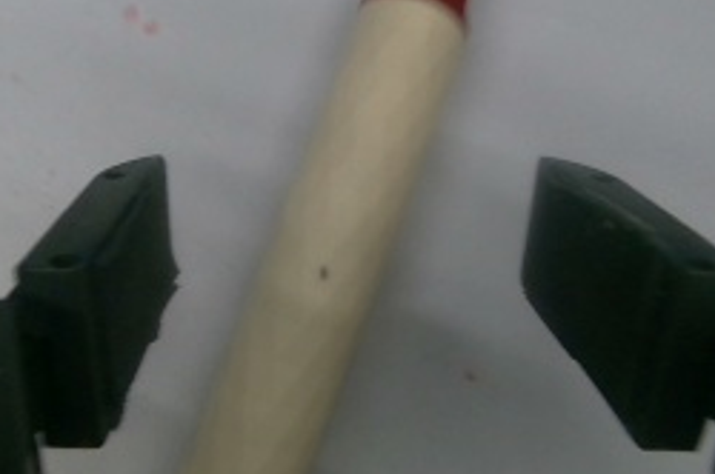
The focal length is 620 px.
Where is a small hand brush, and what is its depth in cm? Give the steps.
Position in the image: (338, 255)
Edges: (287, 202), (391, 242)
Size in the image = sqrt((391 - 287)^2 + (242 - 202)^2) = 111 px
True size: about 2.1 cm
Depth = focal length * true size / size in the image = 620 * 2.1 / 111 = 11.7 cm
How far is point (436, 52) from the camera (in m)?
0.124
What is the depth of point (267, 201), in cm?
13.3
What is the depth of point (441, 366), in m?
0.124
